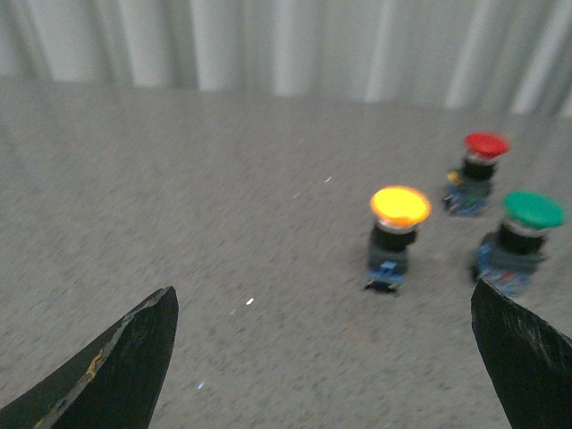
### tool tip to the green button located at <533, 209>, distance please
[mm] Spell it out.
Two hundred eleven millimetres.

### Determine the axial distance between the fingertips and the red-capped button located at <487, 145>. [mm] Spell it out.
Two hundred twenty-nine millimetres.

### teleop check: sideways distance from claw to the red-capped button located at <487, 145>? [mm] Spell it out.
One hundred seventy-one millimetres to the right.

